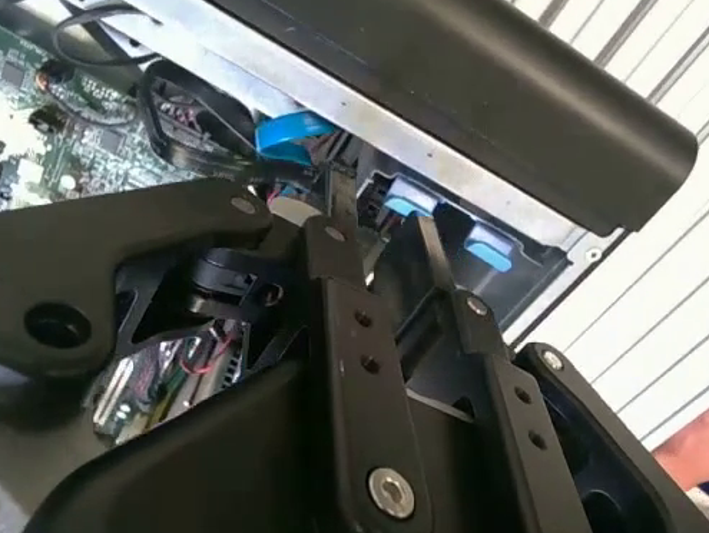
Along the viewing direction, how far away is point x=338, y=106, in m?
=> Roughly 0.152 metres.
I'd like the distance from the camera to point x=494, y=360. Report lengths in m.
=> Around 0.103 metres.
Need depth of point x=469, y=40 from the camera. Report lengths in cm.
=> It's 14.2 centimetres away.
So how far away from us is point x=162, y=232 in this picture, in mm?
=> That's 96 millimetres.
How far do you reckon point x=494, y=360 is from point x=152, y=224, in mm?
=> About 64 millimetres apart.
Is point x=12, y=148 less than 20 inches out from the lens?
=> Yes
